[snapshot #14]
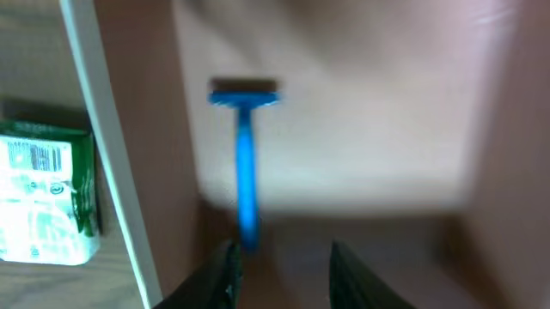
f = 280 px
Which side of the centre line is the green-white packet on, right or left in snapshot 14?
left

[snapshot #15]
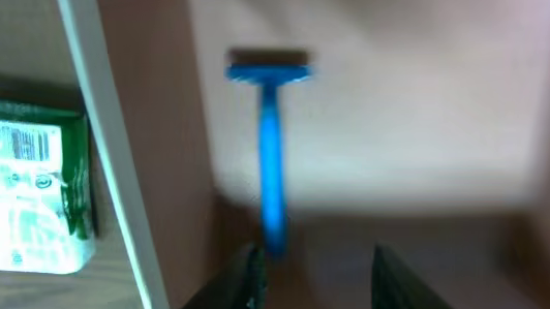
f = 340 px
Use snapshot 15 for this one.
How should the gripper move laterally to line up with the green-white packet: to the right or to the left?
left

